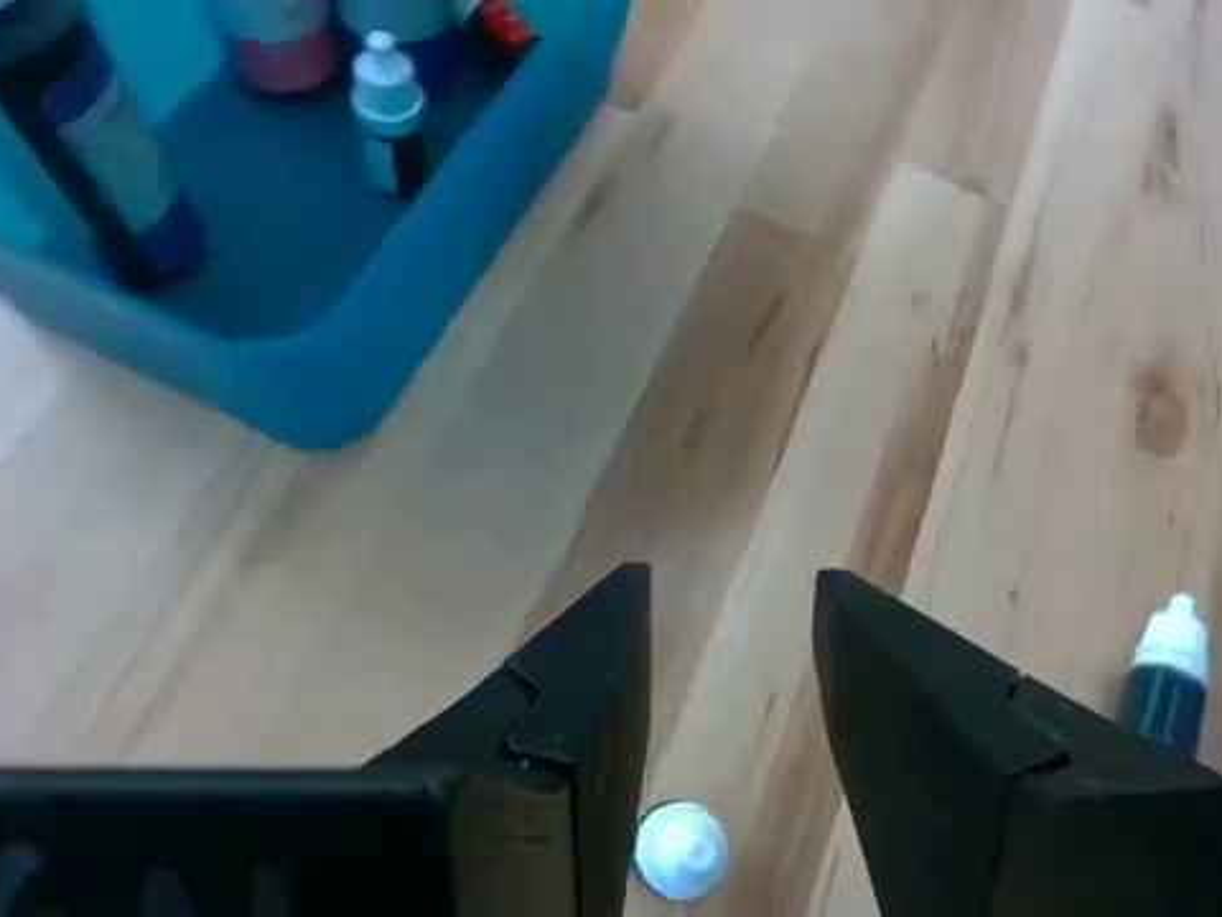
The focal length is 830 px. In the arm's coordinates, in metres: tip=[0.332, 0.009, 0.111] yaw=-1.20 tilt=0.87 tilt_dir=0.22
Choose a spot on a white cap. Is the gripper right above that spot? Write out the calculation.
White cap: at (673, 849)
Where the gripper would land: (639, 752)
Gap right in the image: about 0.008 m
Gap up in the image: about -0.021 m
Image right, in the arm's axes = (cos(yaw), sin(yaw)) = (cos(-1.20), sin(-1.20)) = (0.362, -0.932)
Image up, in the arm's axes = (-sin(yaw), cos(yaw)) = (0.932, 0.362)
Move = gap right * image right + gap up * image up = 0.008 * (0.362, -0.932) + (-0.021) * (0.932, 0.362) = (-0.017, -0.015) m
New position = tip + move = (0.332, 0.009) + (-0.017, -0.015) = (0.315, -0.006) m
Distance to move = sqrt((-0.017)^2 + (-0.015)^2) = 0.023 m
Lined up (within 0.02 m)? 0.023 >= 0.02, so no
